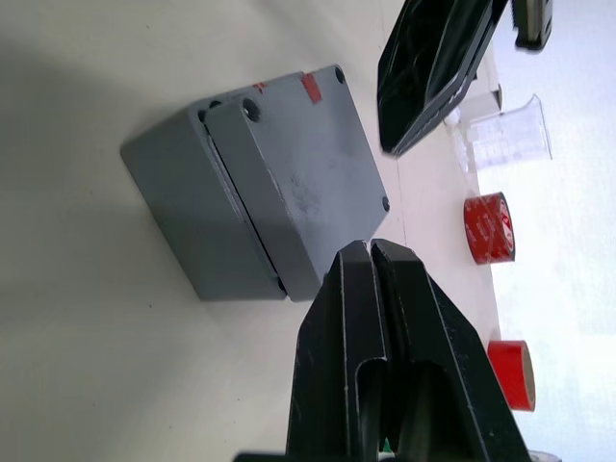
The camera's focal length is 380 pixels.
farther of pixel [293, 268] and pixel [392, 295]: pixel [293, 268]
the box near [223, 197] z distance from camera: 4.7 inches
depth at pixel [237, 425]: 6.1 inches
farther object (pixel [534, 20] | pixel [574, 283]): pixel [574, 283]
measured distance the box near [223, 197] to pixel [392, 295]: 2.7 inches
depth to pixel [302, 100]: 5.1 inches
